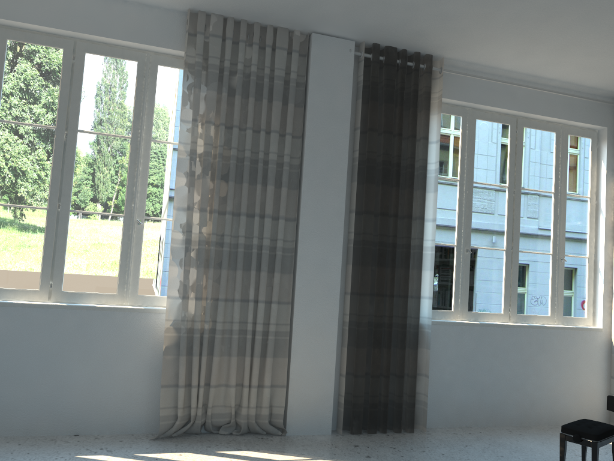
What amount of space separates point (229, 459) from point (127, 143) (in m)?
2.43

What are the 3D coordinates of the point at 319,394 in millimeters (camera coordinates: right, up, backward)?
(102, -1244, -4206)

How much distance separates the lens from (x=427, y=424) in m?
4.60

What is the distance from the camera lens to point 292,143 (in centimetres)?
434

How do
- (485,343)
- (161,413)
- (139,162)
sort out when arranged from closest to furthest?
(161,413), (139,162), (485,343)

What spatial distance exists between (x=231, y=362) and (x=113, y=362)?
86cm

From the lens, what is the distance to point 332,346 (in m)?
4.25

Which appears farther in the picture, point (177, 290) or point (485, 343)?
point (485, 343)

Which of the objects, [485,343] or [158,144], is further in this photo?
[485,343]

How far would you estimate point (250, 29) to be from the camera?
4.29 meters

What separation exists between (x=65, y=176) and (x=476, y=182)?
3535mm

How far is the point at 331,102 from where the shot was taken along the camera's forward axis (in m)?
4.36

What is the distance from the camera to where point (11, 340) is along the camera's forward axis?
3.71m

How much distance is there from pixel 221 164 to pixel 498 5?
7.58ft

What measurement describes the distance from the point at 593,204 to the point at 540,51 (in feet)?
5.88

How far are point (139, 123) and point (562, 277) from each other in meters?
4.15

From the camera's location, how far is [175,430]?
12.6 feet

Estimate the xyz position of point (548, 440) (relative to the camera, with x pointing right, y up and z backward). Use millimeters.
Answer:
(2016, -1699, -4440)

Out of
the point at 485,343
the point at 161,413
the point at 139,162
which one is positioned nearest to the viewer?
the point at 161,413

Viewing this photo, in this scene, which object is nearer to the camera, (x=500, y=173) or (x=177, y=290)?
(x=177, y=290)

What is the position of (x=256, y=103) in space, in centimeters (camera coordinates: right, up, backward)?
(-41, 107, -427)

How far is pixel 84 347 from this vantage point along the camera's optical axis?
3840mm

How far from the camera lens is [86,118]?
4.02 m
